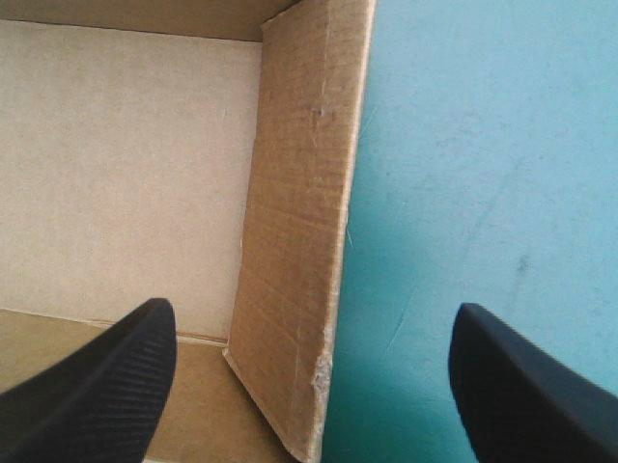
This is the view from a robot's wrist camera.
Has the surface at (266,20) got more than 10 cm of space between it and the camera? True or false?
True
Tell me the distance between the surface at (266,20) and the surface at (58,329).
20.8 cm
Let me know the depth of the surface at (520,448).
8.7 cm
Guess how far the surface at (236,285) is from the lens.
27.6 cm
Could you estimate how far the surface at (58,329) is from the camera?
27.8 cm
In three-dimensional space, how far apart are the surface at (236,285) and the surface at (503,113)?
17.7 cm
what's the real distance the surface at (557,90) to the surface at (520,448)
22.4 cm
